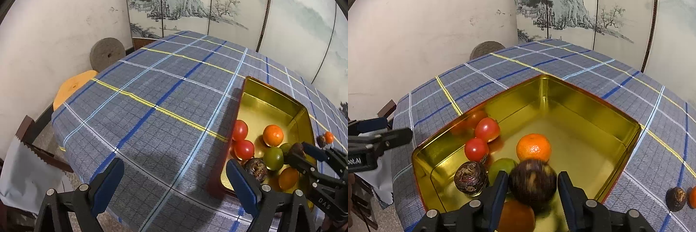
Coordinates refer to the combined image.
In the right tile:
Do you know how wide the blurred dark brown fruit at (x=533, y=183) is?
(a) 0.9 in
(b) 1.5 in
(b)
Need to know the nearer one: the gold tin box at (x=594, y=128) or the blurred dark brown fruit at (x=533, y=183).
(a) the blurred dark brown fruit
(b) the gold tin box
(a)
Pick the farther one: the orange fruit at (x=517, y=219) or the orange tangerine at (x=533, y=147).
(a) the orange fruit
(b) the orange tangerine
(b)
